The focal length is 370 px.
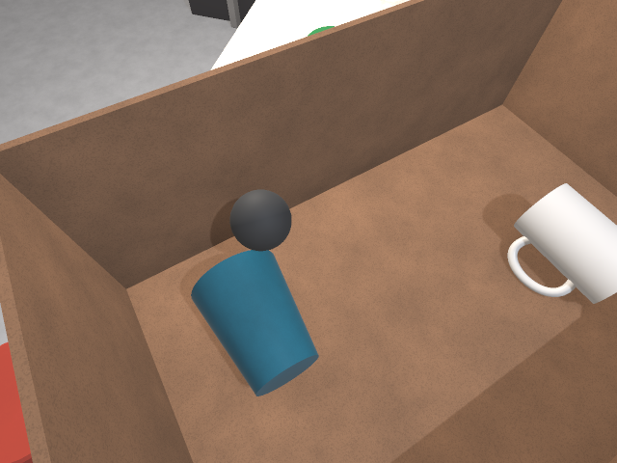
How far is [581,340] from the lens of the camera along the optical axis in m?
0.395

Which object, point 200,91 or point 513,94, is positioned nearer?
point 200,91

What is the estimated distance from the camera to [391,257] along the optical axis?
0.442m

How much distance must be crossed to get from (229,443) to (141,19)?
1983 millimetres

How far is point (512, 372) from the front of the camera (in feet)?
1.238

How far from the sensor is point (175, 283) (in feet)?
1.383

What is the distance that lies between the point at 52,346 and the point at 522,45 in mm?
573

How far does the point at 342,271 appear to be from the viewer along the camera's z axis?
0.431m

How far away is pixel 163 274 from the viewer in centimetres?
42.7

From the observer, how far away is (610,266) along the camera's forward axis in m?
0.360

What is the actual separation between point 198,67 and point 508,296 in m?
1.565

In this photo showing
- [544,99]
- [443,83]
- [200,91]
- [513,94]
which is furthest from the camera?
[513,94]

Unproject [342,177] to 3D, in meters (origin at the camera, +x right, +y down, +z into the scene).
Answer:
(0.044, -0.071, 0.484)

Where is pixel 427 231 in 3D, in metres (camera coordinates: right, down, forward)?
(0.146, 0.001, 0.460)

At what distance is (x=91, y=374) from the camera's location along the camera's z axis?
0.738ft

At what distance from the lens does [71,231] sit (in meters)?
0.312

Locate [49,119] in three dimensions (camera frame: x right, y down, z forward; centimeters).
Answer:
(-98.5, -42.8, 142.4)

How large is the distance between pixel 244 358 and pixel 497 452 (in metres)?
0.248

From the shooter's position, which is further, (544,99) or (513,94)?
(513,94)

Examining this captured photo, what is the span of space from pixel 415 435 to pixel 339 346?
105mm

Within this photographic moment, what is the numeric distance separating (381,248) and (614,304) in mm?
262

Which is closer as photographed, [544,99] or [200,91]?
[200,91]

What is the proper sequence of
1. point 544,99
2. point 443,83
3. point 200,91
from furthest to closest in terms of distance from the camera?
point 544,99
point 443,83
point 200,91
